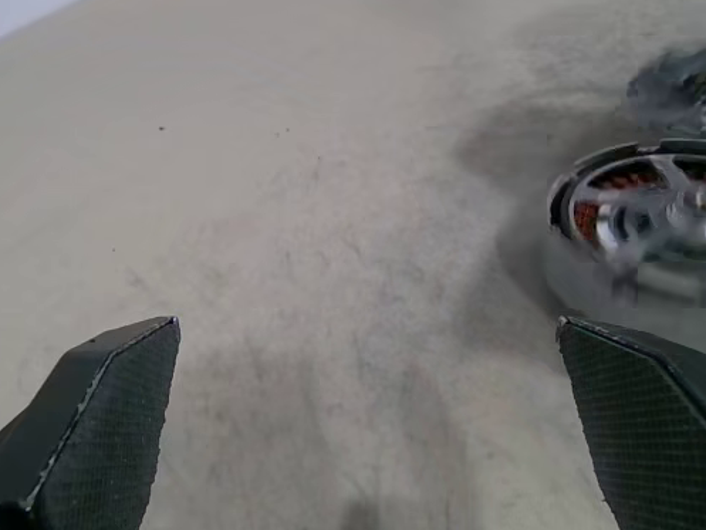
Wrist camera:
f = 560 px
Question: From the viewpoint of this shot, is pixel (102, 263) under 500 millimetres away? (yes/no)
Answer: yes

Question: How far does the lid at (705, 83) lie from the point of view of this shot? No need to be exact. Reply in plain English.
Answer: Depth: 242 millimetres.

Question: Could you estimate how far pixel (566, 41) is from the camera? No need to be exact. Reply in plain English.
Answer: Its depth is about 357 millimetres.

Question: How far is pixel (347, 294) from me, looking through this camera? No need to be exact. Reply in plain English.
Answer: Roughly 230 millimetres.

Question: please estimate depth for pixel (155, 209)
No need to be exact. Reply in plain English.
Answer: 302 millimetres from the camera.

Question: So how far away from us is pixel (206, 331) in this picture? No need to be exact. Reply in plain English.
Answer: I'd estimate 228 millimetres.

